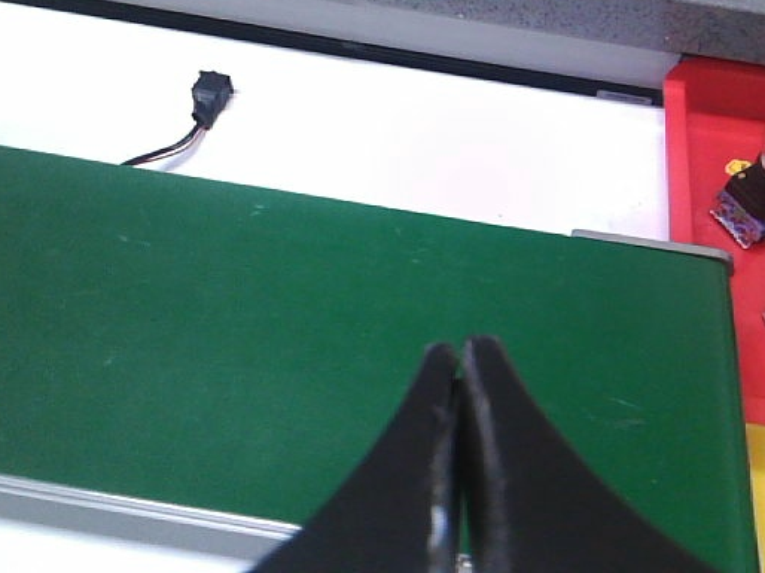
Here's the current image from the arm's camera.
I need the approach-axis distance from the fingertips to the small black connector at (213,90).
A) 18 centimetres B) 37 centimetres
B

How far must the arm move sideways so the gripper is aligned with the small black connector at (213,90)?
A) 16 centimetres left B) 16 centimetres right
A

